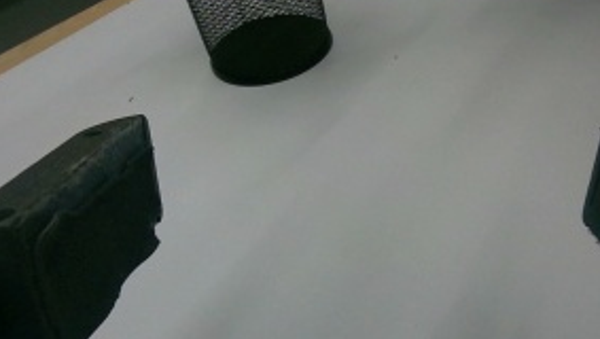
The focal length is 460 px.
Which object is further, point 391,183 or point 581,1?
point 581,1

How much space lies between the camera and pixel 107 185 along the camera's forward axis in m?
0.078

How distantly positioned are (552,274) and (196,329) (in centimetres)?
12.9

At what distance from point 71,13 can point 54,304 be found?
6.253 ft

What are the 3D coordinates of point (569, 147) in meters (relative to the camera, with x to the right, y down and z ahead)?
(0.120, -0.010, 0.195)

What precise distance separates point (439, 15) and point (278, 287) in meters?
0.223

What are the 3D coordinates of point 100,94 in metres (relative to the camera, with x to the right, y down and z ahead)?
(-0.134, -0.051, 0.323)

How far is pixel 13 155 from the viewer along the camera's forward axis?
28.9 centimetres

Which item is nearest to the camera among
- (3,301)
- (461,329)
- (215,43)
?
(3,301)

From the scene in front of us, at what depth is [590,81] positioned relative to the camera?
224 millimetres

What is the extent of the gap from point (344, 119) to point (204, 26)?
10.3 cm

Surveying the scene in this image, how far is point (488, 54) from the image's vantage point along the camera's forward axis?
261mm

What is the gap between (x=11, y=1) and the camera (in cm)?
156.1

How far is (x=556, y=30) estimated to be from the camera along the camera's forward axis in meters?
0.264

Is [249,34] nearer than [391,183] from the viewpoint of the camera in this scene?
No

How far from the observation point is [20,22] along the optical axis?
159.3 centimetres

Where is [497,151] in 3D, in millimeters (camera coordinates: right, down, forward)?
(90, -8, 204)

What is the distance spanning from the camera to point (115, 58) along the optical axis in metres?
0.362

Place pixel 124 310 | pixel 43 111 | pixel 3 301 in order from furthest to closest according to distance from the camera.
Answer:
pixel 43 111 → pixel 124 310 → pixel 3 301

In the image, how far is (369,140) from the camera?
0.228 m

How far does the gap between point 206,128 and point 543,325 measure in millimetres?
194

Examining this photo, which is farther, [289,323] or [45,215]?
[289,323]

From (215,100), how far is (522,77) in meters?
0.179
